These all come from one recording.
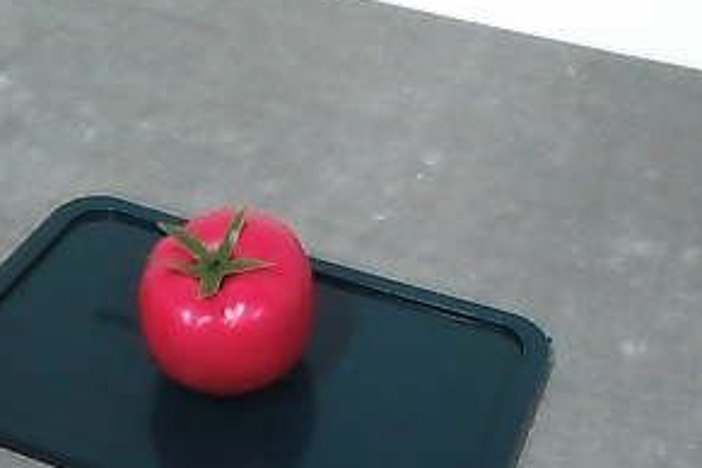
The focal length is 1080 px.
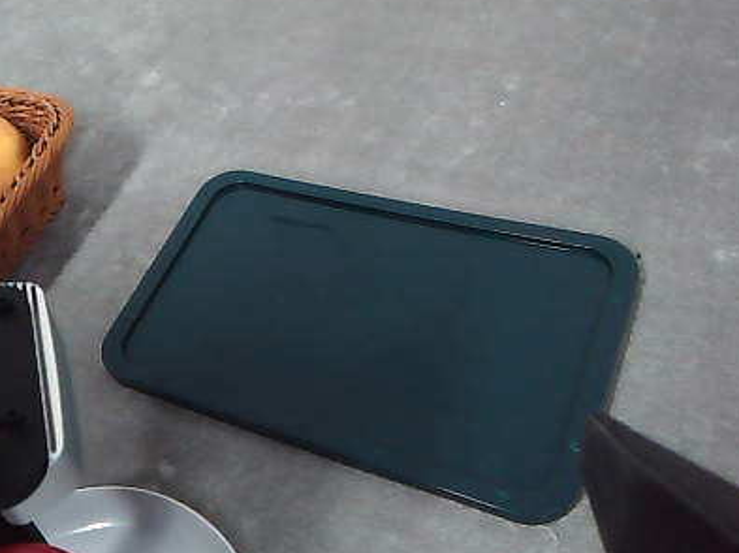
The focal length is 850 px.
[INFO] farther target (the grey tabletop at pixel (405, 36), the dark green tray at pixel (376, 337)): the grey tabletop
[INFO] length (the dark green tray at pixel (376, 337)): 27 centimetres
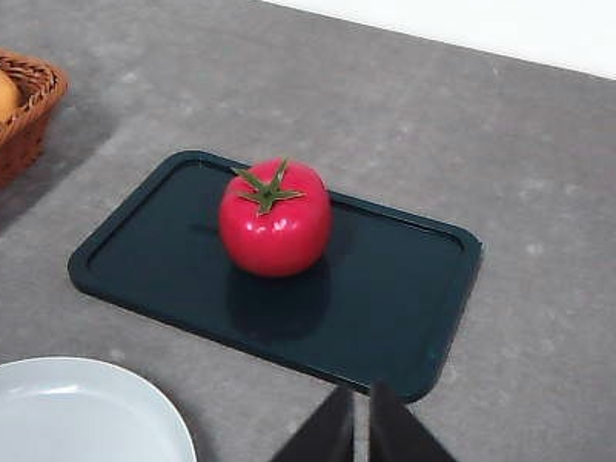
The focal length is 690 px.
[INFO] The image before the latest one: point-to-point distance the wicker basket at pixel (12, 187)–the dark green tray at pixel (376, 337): 24 centimetres
